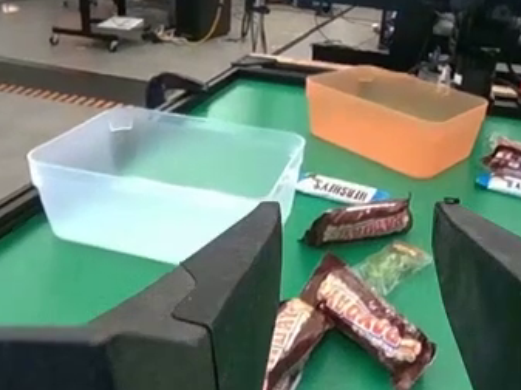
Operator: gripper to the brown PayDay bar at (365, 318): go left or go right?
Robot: right
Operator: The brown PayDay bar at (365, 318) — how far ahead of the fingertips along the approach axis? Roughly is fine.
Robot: ~14 centimetres
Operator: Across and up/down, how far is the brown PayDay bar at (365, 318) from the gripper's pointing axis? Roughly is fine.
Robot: right: 2 centimetres, down: 15 centimetres
